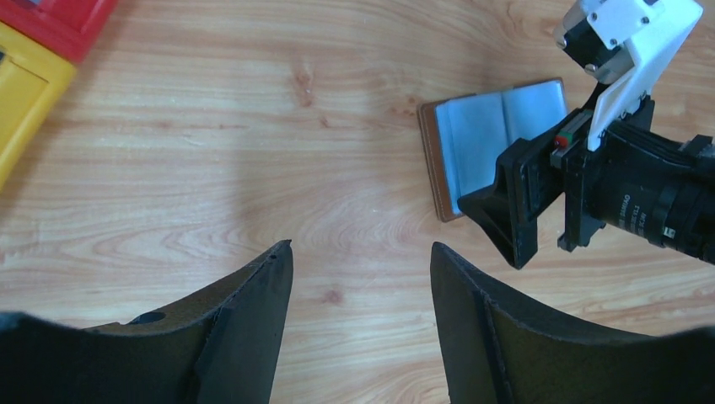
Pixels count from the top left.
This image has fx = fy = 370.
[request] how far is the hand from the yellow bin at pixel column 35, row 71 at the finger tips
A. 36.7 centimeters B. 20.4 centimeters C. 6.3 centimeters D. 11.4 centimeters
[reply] B. 20.4 centimeters
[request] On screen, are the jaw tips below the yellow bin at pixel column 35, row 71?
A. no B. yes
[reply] B. yes
